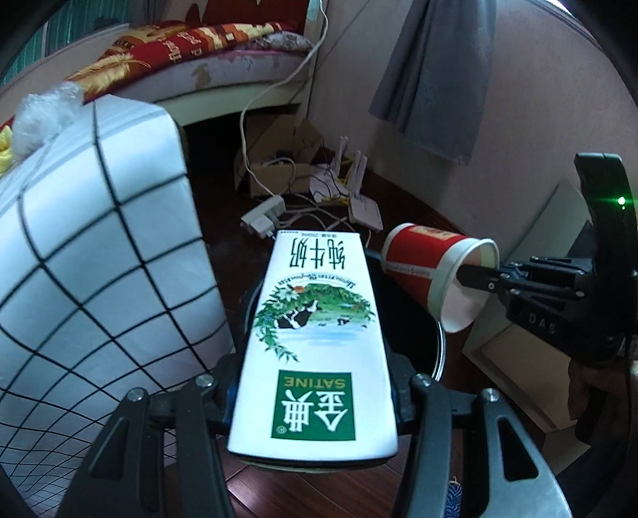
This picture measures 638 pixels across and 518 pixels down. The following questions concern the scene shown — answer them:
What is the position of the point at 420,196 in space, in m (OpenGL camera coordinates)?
(0.379, 0.264, -0.769)

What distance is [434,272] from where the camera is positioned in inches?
5.62

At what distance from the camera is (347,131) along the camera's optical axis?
2.665 ft

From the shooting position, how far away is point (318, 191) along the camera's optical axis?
784 millimetres

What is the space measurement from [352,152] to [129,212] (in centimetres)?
91.5

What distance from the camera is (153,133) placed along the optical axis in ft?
0.263

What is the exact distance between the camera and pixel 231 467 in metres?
0.310

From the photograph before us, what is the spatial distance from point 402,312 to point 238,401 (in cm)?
30.4

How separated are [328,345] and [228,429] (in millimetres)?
47

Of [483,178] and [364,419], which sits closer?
[364,419]

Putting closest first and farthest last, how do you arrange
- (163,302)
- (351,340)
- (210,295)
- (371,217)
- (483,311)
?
(351,340) < (163,302) < (210,295) < (483,311) < (371,217)

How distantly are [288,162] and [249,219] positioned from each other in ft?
1.107

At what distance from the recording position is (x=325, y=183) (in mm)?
782

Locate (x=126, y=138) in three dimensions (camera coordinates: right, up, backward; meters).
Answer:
(-0.083, 0.060, -0.073)

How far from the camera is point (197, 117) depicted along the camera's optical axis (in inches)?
21.99

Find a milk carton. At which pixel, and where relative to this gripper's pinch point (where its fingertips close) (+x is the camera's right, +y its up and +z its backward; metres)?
(314, 339), offset (0.001, 0.009, 0.040)

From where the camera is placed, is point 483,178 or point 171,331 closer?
point 171,331

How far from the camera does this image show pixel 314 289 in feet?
0.365
